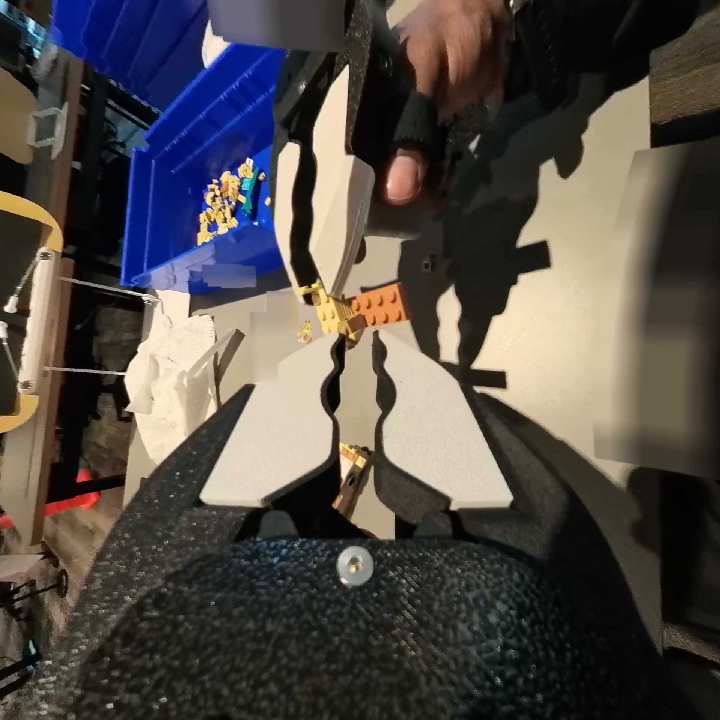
- Is distance camera to the surface at (459, 81) smaller than 2 inches? Return a boolean.
- False
- Would the surface at (644, 97) be farther from the viewpoint than the surface at (97, 86)? Return a boolean.
- False
- In three-dimensional space, how far apart are the surface at (644, 97) and the surface at (275, 155)? Use inches.
- 9.8 inches.
- Estimate the camera's range to the surface at (55, 278). Use inches.
- 18.0 inches.
- How far is the surface at (275, 155) from me, looking through this camera? Use inches.
- 7.1 inches.
